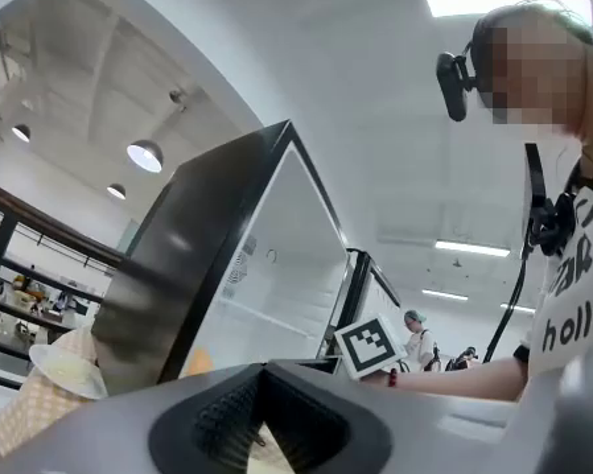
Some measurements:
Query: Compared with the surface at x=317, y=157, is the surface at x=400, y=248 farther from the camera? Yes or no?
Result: yes
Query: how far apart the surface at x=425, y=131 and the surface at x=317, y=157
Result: 1.69 m
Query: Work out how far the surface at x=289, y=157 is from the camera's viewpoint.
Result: 0.30 m
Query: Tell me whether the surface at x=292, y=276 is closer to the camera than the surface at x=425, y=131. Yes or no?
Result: yes
